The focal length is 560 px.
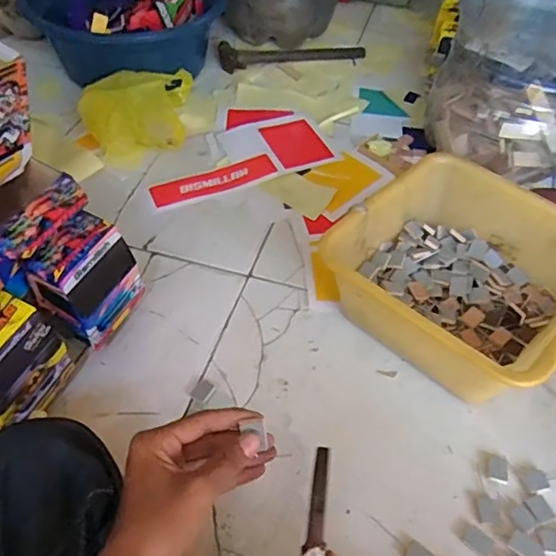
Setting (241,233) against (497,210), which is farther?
(241,233)

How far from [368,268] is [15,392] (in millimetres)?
412

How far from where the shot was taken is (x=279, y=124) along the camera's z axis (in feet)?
3.059

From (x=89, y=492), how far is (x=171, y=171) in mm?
554

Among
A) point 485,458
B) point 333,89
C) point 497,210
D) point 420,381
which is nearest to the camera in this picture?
point 485,458

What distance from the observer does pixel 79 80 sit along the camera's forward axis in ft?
3.088

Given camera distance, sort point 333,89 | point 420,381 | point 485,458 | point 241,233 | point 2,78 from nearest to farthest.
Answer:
point 2,78 → point 485,458 → point 420,381 → point 241,233 → point 333,89

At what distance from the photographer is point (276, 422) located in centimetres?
60.9

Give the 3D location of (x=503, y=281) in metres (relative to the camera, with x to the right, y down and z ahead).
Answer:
(0.286, 0.004, 0.709)

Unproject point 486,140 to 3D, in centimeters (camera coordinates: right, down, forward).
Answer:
(30.4, -20.0, 81.6)

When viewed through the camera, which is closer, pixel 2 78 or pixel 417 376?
pixel 2 78

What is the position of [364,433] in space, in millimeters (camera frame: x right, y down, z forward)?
(93, 167, 603)

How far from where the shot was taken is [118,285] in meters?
0.630

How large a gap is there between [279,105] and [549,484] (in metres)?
0.721

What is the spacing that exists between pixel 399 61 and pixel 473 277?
1.934ft

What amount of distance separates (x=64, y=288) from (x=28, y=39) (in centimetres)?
68.6

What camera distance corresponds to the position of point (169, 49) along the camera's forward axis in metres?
0.962

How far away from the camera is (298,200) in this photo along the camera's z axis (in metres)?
0.831

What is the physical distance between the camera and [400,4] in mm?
1272

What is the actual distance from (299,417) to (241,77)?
701mm

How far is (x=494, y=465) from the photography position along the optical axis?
22.72 inches

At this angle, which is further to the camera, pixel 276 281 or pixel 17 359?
pixel 276 281

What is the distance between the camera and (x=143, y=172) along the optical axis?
2.850 feet
